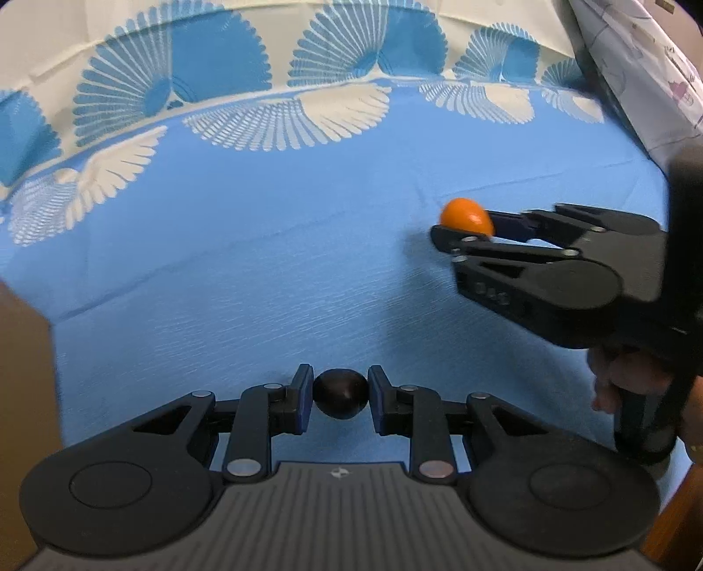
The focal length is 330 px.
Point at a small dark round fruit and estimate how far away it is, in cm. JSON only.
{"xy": [341, 394], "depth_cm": 13.2}
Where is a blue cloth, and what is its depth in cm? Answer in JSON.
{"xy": [264, 264], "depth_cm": 22.5}
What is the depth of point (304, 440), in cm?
16.3
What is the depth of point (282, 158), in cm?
29.2
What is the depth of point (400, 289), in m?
0.218
